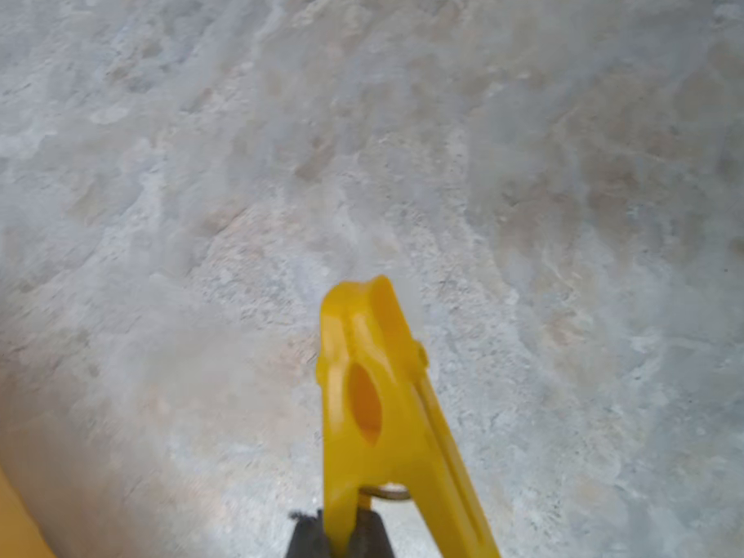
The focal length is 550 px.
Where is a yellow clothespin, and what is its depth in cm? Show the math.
Location: (388, 436)
Opposite edges: (324, 504), (459, 454)
Apparent span = √((459 - 324)² + (504 - 454)²) = 144 px
Actual span ≈ 2.3 cm
Depth = focal length · actual span / apparent span = 550 · 2.3 / 144 = 8.8 cm
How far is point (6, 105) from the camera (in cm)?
24.1
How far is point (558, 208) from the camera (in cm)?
17.9
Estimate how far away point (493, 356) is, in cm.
18.5
